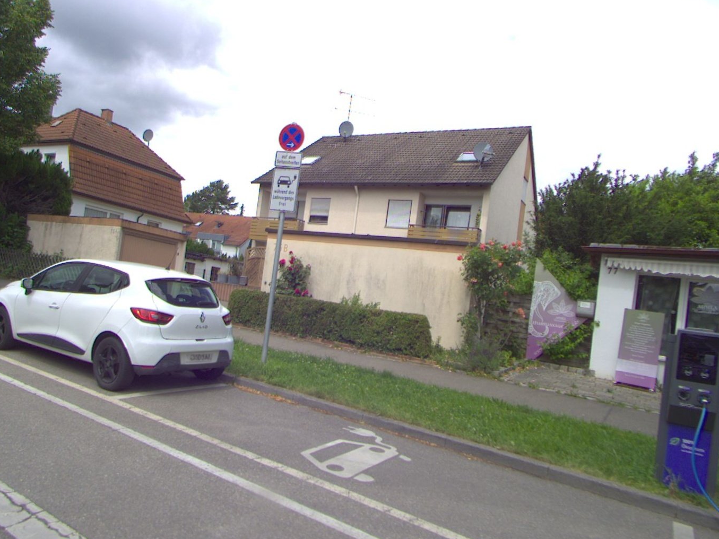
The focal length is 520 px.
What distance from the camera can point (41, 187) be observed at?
2064cm

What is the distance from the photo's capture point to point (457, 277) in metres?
12.0

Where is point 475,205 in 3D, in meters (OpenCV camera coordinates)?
(5.01, -2.71, 23.63)

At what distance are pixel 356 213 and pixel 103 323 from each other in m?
19.9

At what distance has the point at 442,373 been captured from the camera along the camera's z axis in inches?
383

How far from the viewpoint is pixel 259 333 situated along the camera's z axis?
12192mm

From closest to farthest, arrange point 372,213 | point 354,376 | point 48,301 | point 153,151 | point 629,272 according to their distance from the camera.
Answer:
point 48,301
point 354,376
point 629,272
point 372,213
point 153,151

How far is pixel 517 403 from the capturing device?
25.6 ft

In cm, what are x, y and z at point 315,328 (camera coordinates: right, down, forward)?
(-101, 128, 1173)

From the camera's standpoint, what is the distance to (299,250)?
1396 cm

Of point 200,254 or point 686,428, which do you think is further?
point 200,254

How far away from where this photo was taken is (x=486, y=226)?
2255cm

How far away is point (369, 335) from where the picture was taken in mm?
11072

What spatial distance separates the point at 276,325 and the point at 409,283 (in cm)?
326

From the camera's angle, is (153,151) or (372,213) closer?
(372,213)

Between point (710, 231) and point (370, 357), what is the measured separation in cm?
1434

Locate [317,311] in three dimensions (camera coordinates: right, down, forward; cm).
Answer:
(-96, 92, 1175)

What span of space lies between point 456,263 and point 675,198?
1223cm

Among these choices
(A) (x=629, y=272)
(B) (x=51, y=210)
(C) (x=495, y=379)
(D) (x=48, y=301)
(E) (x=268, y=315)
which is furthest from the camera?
(B) (x=51, y=210)

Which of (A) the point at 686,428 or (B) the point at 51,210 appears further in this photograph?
(B) the point at 51,210

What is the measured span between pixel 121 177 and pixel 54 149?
3.68m

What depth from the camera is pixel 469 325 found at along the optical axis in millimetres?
11045

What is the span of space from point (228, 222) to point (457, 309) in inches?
2462
